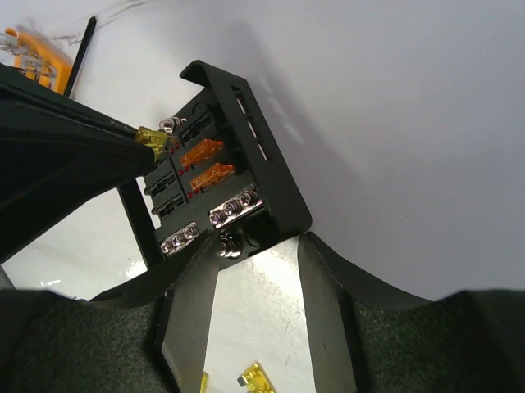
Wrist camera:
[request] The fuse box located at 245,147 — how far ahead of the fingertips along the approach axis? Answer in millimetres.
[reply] 23 mm
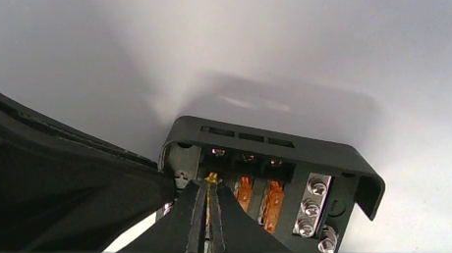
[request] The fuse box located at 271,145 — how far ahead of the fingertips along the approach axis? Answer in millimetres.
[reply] 16 mm
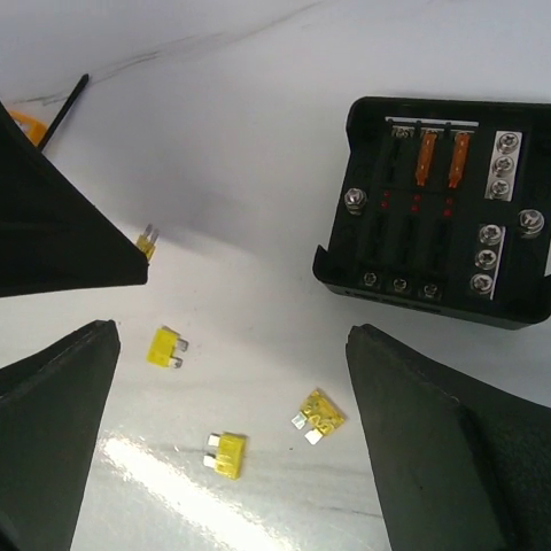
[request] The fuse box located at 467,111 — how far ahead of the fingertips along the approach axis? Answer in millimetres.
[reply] 89 mm
